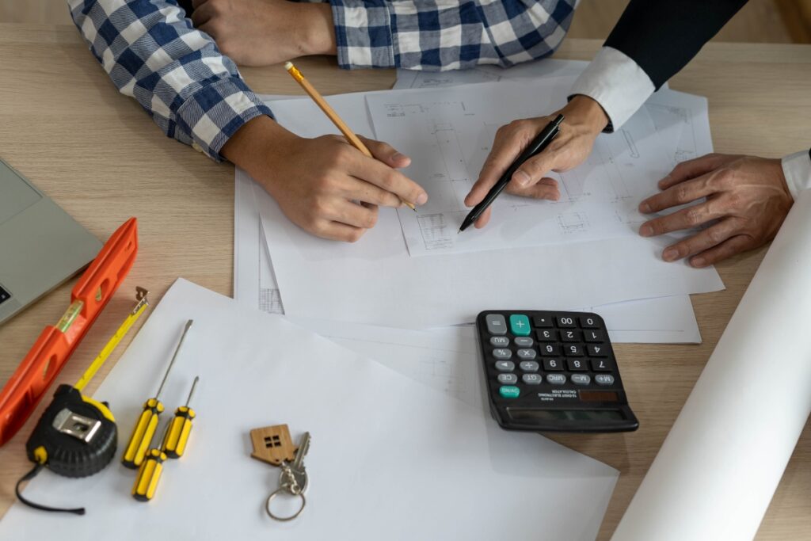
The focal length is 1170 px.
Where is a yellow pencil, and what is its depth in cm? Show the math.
Location: (332, 115)
Edge pixels: (286, 63), (414, 211)
Apparent span = √((414 - 286)² + (211 - 63)²) = 196 px
True span ≈ 16.9 cm
Distance from the camera = focal length · true span / apparent span = 1170 · 16.9 / 196 = 100.9 cm
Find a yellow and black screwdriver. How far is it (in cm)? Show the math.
Location: (148, 418)
Edge pixels: (129, 467), (189, 319)
Apparent span = √((189 - 129)² + (467 - 319)²) = 160 px
True span ≈ 12.0 cm
Distance from the camera = focal length · true span / apparent span = 1170 · 12.0 / 160 = 87.8 cm
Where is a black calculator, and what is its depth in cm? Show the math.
Location: (552, 371)
Edge pixels: (476, 326), (638, 424)
Apparent span = √((638 - 476)² + (424 - 326)²) = 189 px
True span ≈ 15.4 cm
Distance from the camera = focal length · true span / apparent span = 1170 · 15.4 / 189 = 95.3 cm
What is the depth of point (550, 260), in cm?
104.3
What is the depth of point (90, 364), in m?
0.923
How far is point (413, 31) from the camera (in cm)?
117.8
